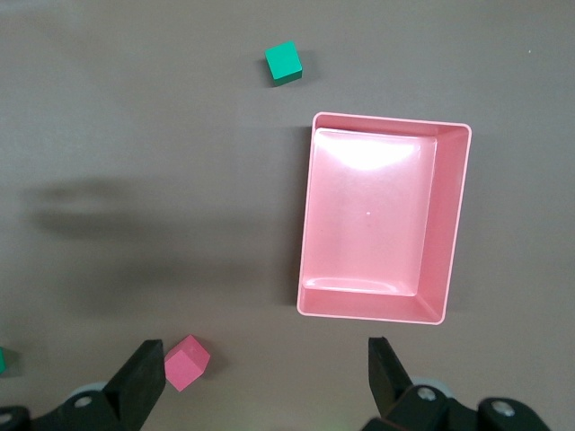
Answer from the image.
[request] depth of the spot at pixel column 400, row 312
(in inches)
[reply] 23.6 inches.
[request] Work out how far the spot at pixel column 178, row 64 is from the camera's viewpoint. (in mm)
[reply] Estimated at 613 millimetres.
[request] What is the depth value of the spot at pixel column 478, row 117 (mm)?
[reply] It's 617 millimetres away.
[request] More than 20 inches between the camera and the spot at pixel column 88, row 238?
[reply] Yes.
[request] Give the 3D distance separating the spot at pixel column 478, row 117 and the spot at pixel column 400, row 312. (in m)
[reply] Estimated: 0.374 metres.
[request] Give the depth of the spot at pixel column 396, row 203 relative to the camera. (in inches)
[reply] It's roughly 25.2 inches from the lens.
